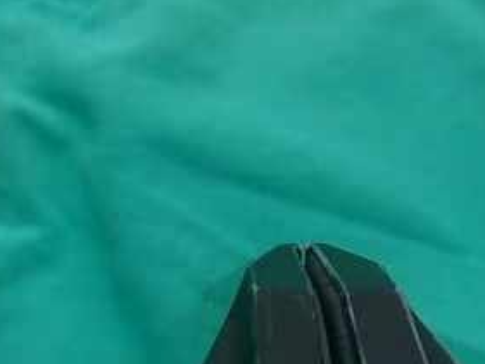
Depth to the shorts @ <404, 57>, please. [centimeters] It's 12.7 cm away.
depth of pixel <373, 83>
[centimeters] 12.3 cm or so.
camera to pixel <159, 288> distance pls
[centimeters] 9.6 cm from the camera.
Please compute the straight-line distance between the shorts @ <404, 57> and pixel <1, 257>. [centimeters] About 7.9 cm, straight-line.
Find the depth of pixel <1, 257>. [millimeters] Its depth is about 96 mm.
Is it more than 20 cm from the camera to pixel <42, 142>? nope
